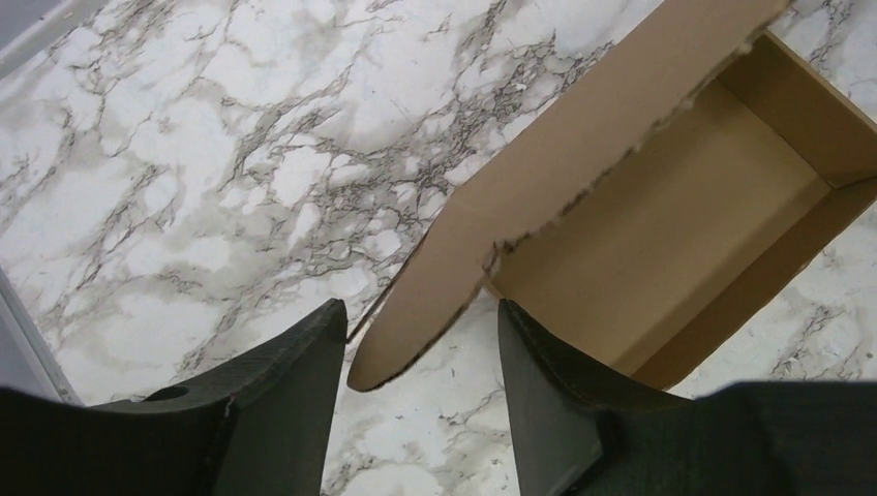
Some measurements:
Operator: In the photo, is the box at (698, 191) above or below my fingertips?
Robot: above
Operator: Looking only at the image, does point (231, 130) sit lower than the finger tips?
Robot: no
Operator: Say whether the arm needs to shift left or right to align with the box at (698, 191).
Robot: right
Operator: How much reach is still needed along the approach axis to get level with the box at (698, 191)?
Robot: 18.1 cm
